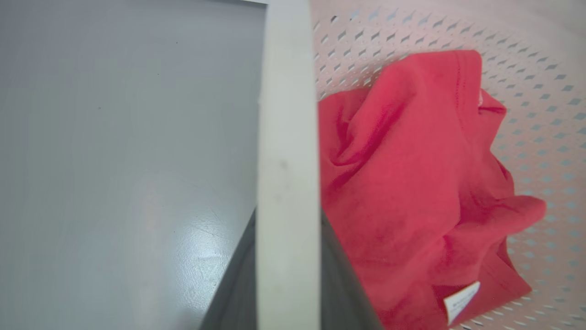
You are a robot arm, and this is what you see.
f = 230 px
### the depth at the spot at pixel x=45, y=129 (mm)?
164 millimeters.

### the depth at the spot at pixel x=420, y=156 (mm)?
130 millimeters.

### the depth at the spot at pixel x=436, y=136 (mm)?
134 millimeters.

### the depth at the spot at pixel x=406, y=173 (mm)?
128 millimeters.

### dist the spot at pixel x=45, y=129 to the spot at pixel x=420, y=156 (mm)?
272 millimeters.

